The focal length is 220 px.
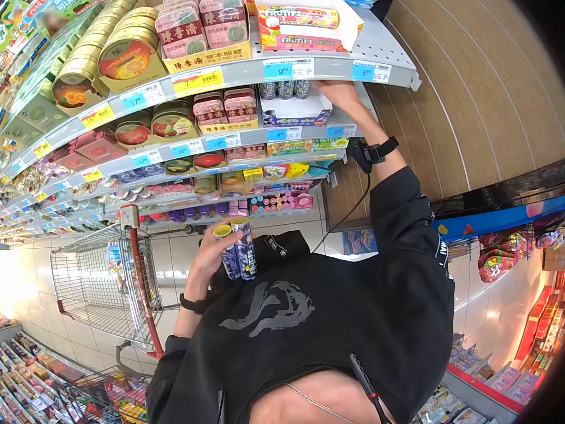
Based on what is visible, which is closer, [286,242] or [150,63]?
[150,63]

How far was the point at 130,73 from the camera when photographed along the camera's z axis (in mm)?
213

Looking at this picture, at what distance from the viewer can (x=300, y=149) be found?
2.257 ft

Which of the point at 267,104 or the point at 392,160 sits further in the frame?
the point at 267,104

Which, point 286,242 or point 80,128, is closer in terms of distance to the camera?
point 80,128

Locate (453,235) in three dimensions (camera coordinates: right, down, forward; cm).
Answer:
(55.9, 7.5, 53.5)

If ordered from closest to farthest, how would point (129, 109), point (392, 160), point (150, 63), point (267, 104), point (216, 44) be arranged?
point (150, 63), point (216, 44), point (129, 109), point (392, 160), point (267, 104)

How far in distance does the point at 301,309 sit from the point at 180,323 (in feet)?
0.92

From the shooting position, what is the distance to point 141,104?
27.5 cm

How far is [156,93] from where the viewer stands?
0.878 feet

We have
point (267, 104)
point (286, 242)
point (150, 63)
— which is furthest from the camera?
point (286, 242)

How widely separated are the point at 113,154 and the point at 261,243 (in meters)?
0.48

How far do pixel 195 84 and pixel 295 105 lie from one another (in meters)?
0.26

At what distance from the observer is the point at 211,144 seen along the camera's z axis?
0.47 meters

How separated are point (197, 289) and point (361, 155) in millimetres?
446

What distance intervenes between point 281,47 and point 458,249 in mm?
832

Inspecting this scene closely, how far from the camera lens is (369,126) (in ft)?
1.17

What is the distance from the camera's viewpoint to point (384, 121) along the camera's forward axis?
0.67m

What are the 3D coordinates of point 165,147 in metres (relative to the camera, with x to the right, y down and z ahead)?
(-0.277, -0.156, 0.445)

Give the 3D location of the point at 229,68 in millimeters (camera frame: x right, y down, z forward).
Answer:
(-74, -218, 267)

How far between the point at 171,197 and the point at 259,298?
78.7 centimetres

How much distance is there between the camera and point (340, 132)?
50.0 centimetres

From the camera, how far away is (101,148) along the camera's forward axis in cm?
36.2
